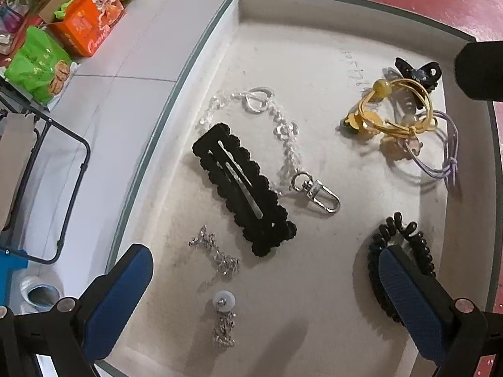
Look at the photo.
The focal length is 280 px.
The black hair clip at x=231, y=170 — real length? Measure in m. Leave out the unit.

0.08

Does the black hair clip at x=231, y=170 stretch wider than 0.048 m?

No

what depth is the white tray at x=318, y=363 at
Measure in m. Leave out the unit.

0.13

